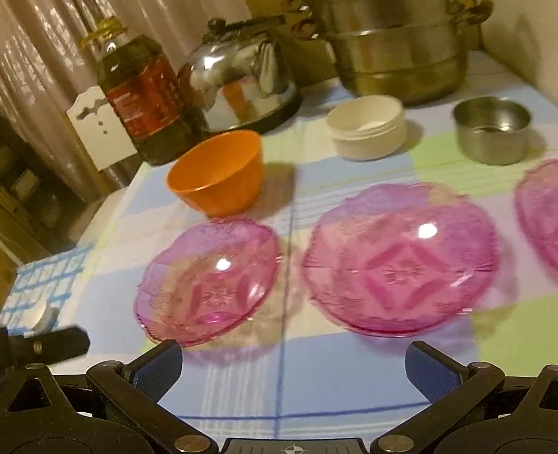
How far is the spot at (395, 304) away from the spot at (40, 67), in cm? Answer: about 215.4 centimeters
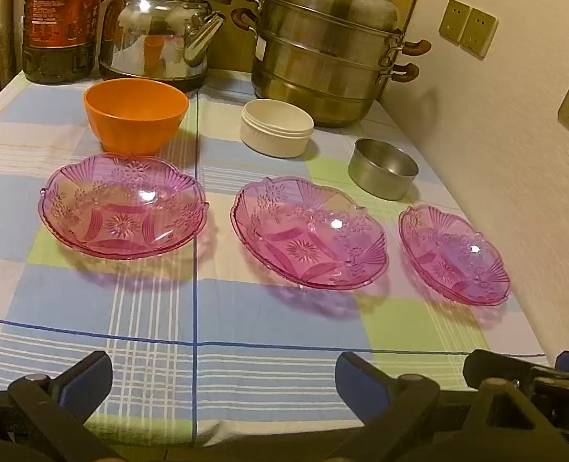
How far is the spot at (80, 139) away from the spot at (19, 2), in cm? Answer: about 136.2 centimeters
